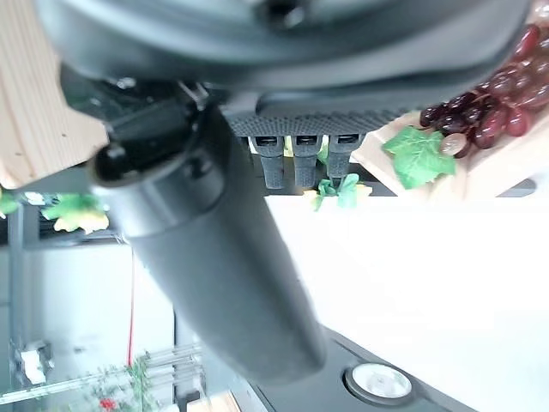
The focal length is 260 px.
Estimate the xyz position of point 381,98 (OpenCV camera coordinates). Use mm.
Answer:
(23, -25, 55)

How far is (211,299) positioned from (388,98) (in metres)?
0.06

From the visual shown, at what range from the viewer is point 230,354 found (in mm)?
81

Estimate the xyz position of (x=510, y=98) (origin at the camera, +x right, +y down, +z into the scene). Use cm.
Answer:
(21.6, -10.5, 22.8)

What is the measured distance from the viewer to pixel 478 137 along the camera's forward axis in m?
0.25

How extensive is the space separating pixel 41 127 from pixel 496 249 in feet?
2.34

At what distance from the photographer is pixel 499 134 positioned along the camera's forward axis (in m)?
0.24

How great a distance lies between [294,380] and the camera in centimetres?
10.3

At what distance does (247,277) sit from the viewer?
0.07 metres

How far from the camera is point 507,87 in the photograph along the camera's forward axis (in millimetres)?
228

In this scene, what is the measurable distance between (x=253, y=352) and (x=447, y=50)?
9.1cm

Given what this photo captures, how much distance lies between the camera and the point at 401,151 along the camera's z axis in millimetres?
299

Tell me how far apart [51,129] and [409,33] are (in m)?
0.13

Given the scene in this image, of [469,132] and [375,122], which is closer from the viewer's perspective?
[375,122]

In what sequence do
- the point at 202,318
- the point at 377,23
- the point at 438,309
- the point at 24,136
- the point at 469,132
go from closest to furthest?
the point at 377,23
the point at 202,318
the point at 24,136
the point at 469,132
the point at 438,309

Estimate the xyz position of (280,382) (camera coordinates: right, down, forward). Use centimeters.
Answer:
(0.3, 6.5, 9.9)

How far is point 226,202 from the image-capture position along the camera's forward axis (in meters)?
0.06

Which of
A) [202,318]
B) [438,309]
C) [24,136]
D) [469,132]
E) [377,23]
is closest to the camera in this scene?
[377,23]

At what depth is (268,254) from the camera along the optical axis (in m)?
0.07

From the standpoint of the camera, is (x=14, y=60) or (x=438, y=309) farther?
(x=438, y=309)

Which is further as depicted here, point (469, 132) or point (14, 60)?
point (469, 132)

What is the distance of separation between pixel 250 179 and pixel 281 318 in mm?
44

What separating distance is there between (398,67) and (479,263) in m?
0.68
